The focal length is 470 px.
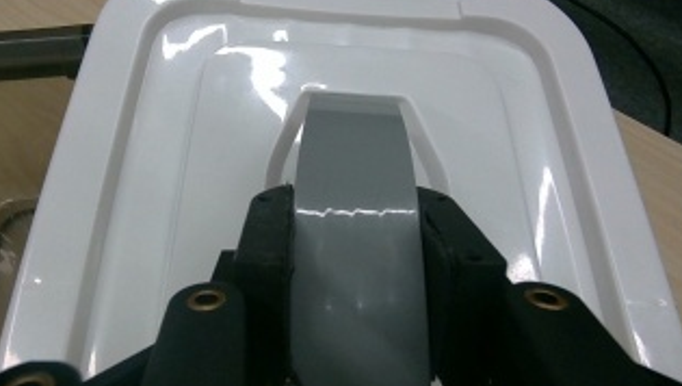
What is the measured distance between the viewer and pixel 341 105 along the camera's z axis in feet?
0.454

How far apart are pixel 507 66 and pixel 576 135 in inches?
1.50

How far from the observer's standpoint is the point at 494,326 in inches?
3.07

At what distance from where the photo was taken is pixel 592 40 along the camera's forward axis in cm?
145.9

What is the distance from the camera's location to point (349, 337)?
0.081 m

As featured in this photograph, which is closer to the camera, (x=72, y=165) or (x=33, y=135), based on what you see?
(x=72, y=165)

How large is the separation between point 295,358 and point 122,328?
0.160 feet

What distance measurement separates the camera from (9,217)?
30.4 cm

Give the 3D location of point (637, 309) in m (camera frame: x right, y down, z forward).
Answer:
(0.072, 0.028, 0.120)

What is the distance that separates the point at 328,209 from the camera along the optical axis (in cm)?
9.1

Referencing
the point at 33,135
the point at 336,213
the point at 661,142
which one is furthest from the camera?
the point at 661,142

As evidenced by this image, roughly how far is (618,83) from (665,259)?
1.210 m

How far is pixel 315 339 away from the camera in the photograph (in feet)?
0.265

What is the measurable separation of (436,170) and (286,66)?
6.3 cm

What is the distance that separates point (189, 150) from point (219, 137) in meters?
0.011

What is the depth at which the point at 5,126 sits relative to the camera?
0.869 feet

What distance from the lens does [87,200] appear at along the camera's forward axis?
0.374 feet

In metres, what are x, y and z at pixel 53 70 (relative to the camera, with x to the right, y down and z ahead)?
(-0.151, -0.064, 0.234)

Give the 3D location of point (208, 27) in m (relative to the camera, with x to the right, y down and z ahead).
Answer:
(-0.048, -0.060, 0.168)

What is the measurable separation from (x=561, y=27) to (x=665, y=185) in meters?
0.280

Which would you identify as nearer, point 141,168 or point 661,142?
point 141,168

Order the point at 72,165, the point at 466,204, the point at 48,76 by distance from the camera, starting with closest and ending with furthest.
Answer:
the point at 72,165 < the point at 466,204 < the point at 48,76
